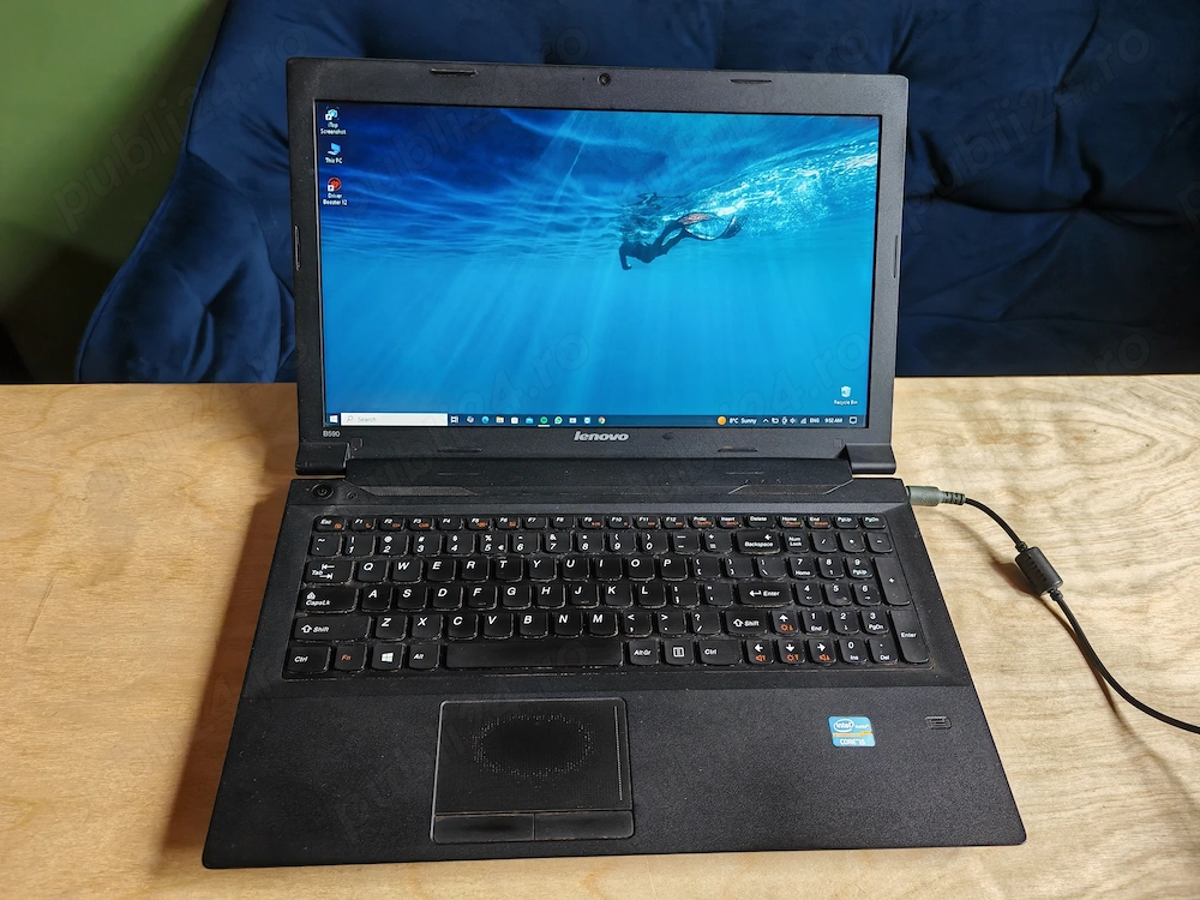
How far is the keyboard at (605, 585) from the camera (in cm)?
50.6
